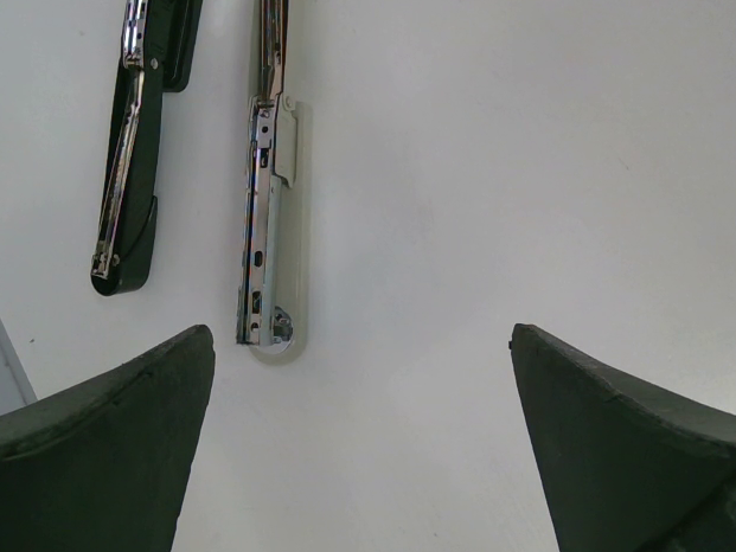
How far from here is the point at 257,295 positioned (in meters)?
0.276

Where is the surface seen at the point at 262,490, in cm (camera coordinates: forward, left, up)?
(30.3, 6.3, -12.8)

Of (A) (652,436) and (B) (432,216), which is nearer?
(A) (652,436)

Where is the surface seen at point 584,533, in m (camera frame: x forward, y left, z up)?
(0.102, -0.044, -0.052)

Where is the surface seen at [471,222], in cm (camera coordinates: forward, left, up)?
(27.0, -5.4, 2.8)

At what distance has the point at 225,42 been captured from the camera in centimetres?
32.1

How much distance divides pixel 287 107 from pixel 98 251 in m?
0.146

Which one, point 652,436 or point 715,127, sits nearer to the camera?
point 652,436

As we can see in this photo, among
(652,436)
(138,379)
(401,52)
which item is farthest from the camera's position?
(401,52)

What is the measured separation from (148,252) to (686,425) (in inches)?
12.55

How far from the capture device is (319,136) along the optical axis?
29.9 cm

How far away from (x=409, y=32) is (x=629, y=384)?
0.803 ft

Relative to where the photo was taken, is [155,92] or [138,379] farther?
[155,92]

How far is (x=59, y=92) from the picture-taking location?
0.365 metres

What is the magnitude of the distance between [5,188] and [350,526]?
0.345 meters

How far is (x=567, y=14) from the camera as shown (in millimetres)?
258

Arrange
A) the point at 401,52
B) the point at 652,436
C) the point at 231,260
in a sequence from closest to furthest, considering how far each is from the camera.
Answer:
the point at 652,436, the point at 401,52, the point at 231,260

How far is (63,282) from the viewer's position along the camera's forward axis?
358 millimetres

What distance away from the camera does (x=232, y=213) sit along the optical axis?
316mm

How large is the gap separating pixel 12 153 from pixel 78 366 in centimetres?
16.9

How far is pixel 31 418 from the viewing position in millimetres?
81

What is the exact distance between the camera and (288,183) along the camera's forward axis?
0.287m

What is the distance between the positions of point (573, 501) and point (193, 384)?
0.094m
